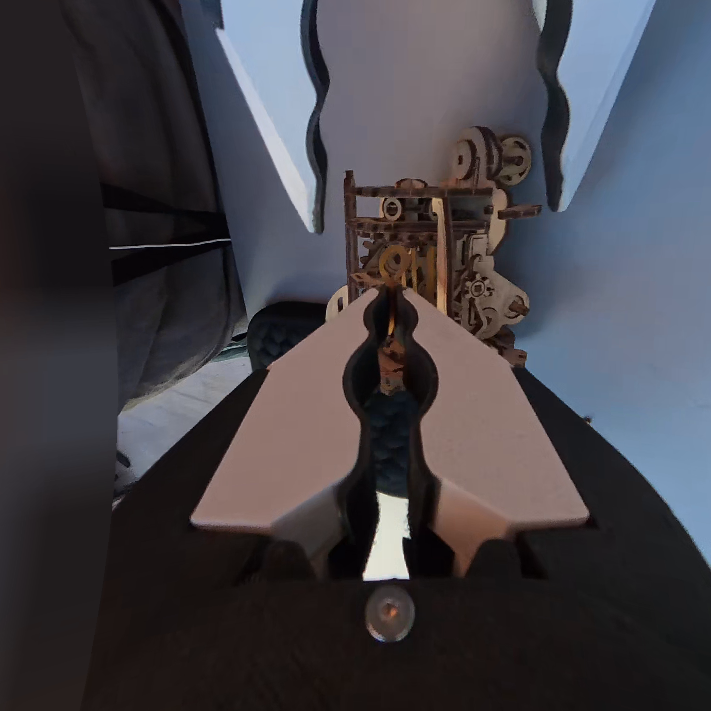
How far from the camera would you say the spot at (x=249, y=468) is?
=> The camera is 0.077 m from the spot at (x=249, y=468).
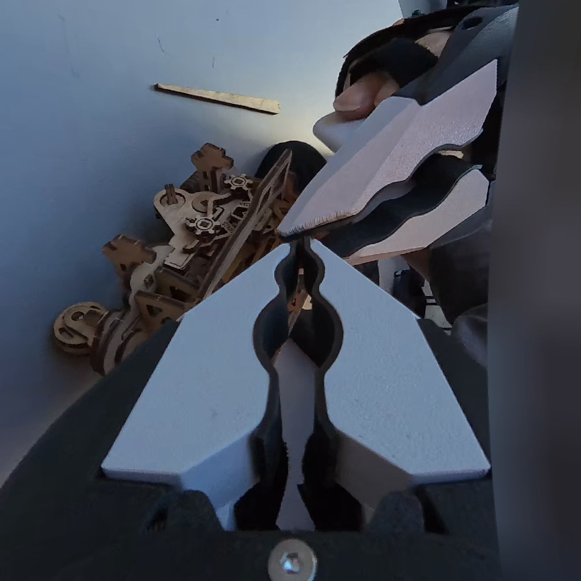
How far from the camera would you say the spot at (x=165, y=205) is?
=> The camera is 0.170 m from the spot at (x=165, y=205).
